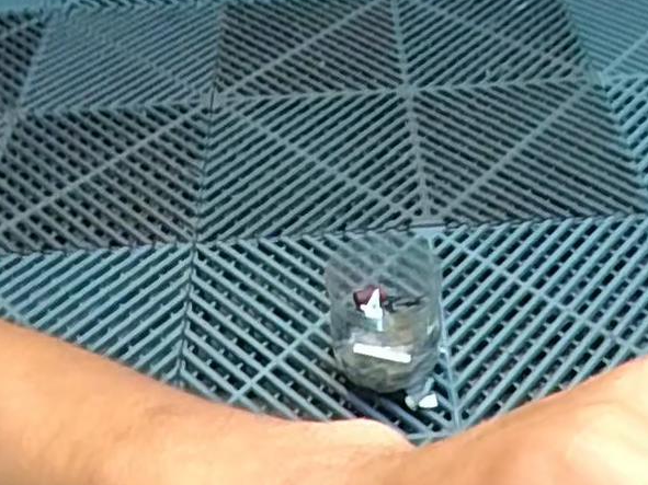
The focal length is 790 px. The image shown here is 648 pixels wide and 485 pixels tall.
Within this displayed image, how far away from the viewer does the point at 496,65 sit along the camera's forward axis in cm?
83.6

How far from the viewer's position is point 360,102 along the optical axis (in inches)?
32.21

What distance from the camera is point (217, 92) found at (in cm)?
87.1

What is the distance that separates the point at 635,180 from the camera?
0.69 metres

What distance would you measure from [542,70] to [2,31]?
623mm

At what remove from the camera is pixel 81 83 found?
888mm

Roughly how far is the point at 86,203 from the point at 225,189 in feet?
0.41

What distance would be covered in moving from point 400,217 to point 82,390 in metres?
0.49

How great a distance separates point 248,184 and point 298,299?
15.4 cm

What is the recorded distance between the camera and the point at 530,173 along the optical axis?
715mm

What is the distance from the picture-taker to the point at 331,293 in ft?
2.13

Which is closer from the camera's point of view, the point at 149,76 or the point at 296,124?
the point at 296,124

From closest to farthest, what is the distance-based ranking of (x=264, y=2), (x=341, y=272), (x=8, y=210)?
1. (x=341, y=272)
2. (x=8, y=210)
3. (x=264, y=2)

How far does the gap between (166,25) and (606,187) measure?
558 millimetres

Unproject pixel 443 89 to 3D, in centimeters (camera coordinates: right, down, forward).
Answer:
(12.5, -16.0, 81.9)

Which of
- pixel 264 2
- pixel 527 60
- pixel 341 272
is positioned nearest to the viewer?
pixel 341 272

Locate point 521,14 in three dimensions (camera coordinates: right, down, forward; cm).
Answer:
(22.7, -26.2, 89.7)

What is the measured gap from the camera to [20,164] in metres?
0.79

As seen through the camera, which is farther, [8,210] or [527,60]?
[527,60]

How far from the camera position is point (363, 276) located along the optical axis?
0.65 m

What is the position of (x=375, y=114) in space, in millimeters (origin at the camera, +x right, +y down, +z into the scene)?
(53, -130, 803)

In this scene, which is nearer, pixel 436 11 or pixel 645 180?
pixel 645 180

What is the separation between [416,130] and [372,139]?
0.143ft
